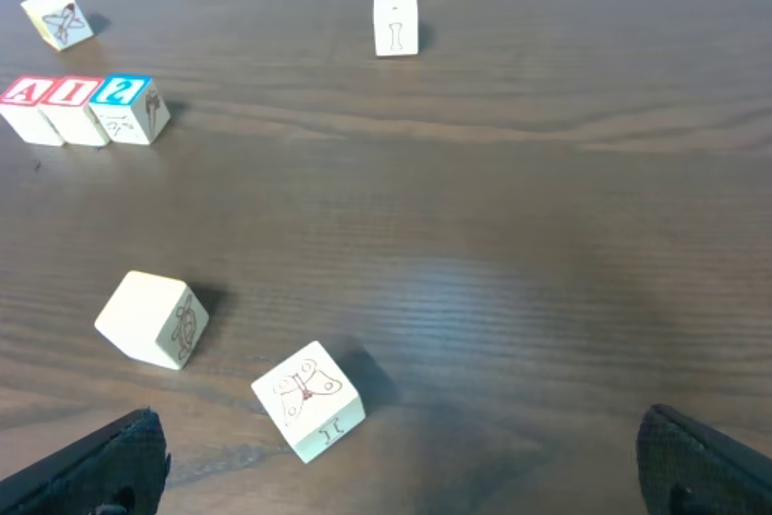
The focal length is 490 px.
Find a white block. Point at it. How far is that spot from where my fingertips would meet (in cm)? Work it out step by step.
Where the fingertips would meet: at (392, 447), depth ≈ 9.5 cm
White block: at (305, 392), depth ≈ 18.0 cm
Ahead = object depth - fingertip depth = 18.0 - 9.5 = 8.5 cm
Right of the fingertips ≈ -3.2 cm
Down from the fingertips ≈ 1.1 cm
Straight-line distance = √(ahead² + right² + down²) = √(8.5² + (-3.2)² + 1.1²) = 9.1 cm
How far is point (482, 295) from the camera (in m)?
0.234
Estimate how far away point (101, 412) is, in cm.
20.9
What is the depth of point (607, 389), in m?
0.205
